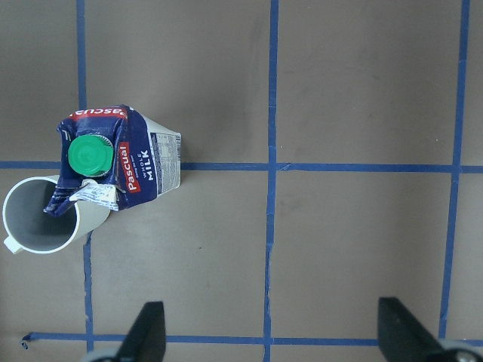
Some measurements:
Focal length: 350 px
**Which side would I find the cup on relative to my fingers, left or right?**
Left, as far as I can tell.

**How far ahead of your fingertips is the cup, counting only the way the gripper faces? Use inches.**
Something like 9.5 inches.

